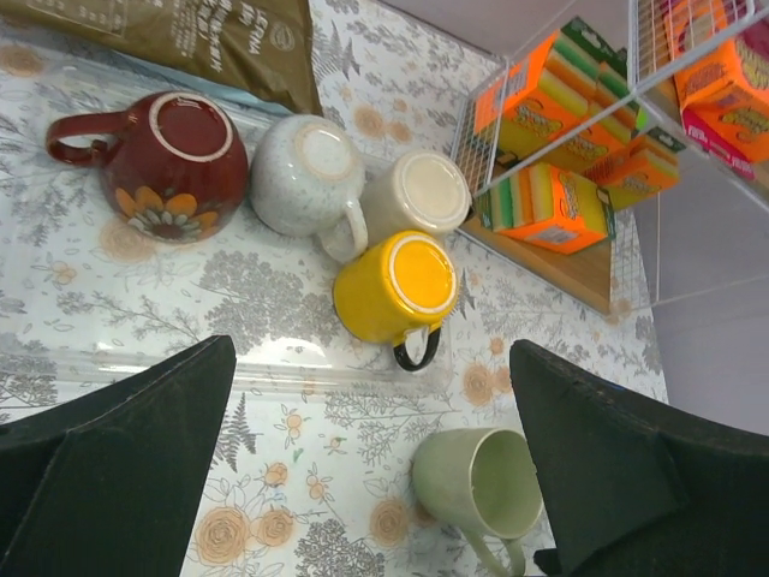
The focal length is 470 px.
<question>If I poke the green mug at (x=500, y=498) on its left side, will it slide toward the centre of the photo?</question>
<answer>no</answer>
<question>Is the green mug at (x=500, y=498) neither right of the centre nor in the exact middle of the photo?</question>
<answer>no</answer>
